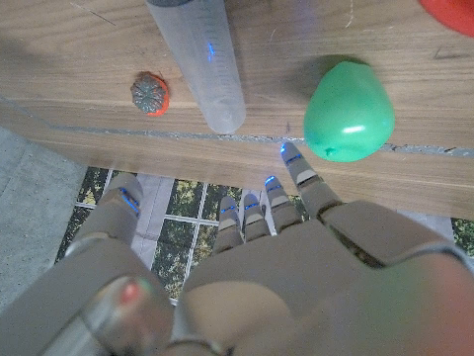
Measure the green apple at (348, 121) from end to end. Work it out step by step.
Real size ≈ 7.2 cm
Edges: (321, 77), (369, 155)
Size in pixels = √((369 − 321)² + (155 − 77)²) = 92 px
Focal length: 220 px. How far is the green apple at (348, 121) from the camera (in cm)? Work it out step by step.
Distance from the camera = focal length × real size ÷ size in pixels = 220 × 7.2 ÷ 92 = 17.2 cm
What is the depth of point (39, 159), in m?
0.685
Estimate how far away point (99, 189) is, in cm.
76.7
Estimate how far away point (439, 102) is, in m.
0.207
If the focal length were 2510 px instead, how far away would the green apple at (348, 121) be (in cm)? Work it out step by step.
Distance from the camera = focal length × real size ÷ size in pixels = 2510 × 7.2 ÷ 92 = 196.4 cm
